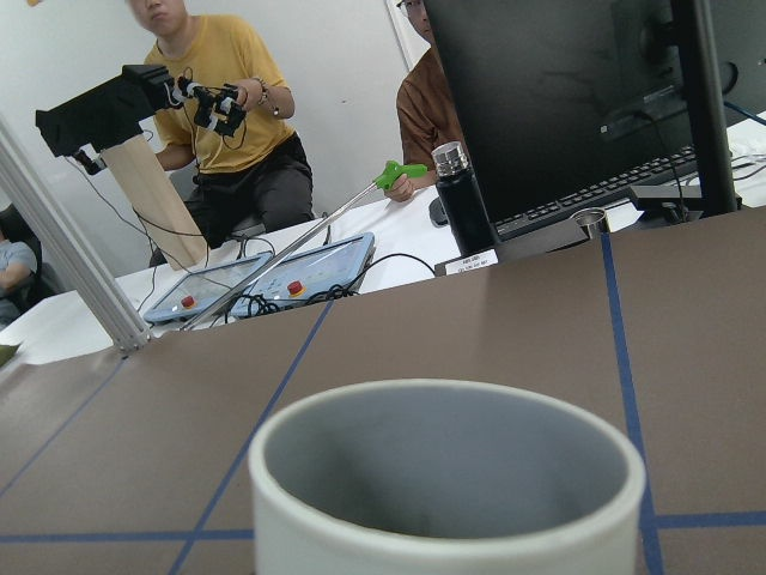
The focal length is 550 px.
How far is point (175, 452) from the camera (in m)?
0.662
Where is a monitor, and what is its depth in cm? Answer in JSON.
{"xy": [552, 78], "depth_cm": 69.2}
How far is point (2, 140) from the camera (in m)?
0.814
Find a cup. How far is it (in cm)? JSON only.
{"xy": [405, 476], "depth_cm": 15.9}
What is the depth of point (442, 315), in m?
0.690
